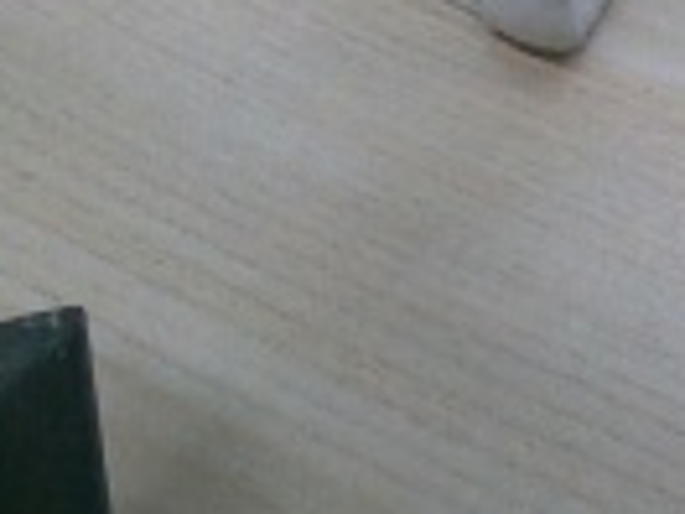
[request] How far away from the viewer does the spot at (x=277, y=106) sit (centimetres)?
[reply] 12.3
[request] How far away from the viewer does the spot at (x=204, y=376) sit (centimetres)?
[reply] 11.0
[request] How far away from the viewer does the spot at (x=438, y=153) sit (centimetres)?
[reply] 11.8
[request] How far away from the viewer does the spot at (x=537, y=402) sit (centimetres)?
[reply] 10.3
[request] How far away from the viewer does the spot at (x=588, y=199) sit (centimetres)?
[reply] 11.2
